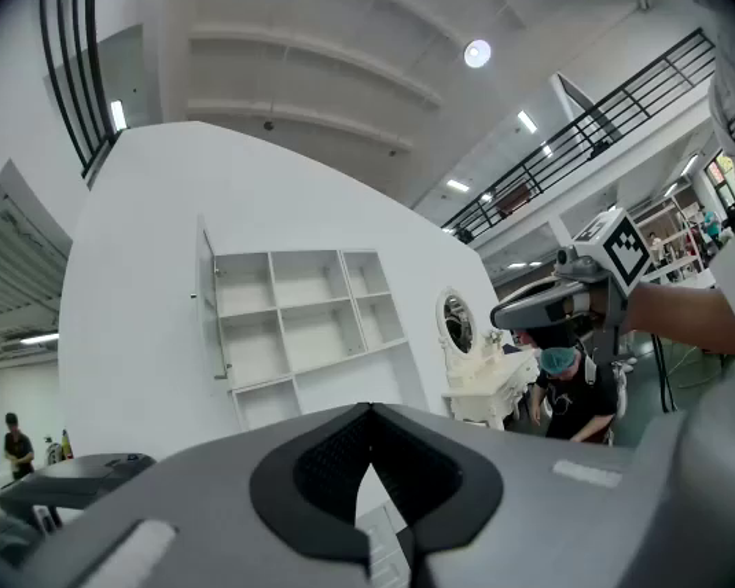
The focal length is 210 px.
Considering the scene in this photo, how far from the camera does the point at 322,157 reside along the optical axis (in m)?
4.10

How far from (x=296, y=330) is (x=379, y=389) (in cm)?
65.7

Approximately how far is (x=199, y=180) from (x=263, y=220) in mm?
602

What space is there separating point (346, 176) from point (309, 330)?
1.54 m

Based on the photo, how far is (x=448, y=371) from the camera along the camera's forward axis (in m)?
1.59

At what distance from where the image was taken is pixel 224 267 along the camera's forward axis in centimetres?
97.3

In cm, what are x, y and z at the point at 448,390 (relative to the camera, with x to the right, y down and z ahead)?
(65.6, 77.5, 150.0)

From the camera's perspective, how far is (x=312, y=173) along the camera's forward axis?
1678mm

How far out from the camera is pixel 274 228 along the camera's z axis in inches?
51.41

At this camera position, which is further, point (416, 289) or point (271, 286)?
point (416, 289)

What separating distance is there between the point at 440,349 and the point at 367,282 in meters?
0.84

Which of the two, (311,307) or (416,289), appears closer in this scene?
(311,307)

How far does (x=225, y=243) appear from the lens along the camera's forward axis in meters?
1.11

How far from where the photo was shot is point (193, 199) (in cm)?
108.7

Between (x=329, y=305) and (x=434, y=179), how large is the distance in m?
4.92

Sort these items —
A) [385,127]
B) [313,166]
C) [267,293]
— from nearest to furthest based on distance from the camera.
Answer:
1. [267,293]
2. [313,166]
3. [385,127]

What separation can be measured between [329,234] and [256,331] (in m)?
0.86

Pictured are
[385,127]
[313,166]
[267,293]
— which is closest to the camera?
[267,293]

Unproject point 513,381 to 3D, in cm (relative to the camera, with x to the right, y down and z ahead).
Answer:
(111.5, 65.2, 130.9)

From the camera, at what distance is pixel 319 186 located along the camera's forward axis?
1654 millimetres

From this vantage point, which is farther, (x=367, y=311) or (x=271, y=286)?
(x=367, y=311)

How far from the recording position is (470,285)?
222.6 cm

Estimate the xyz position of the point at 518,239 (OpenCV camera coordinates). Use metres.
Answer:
(3.110, -1.163, 3.696)
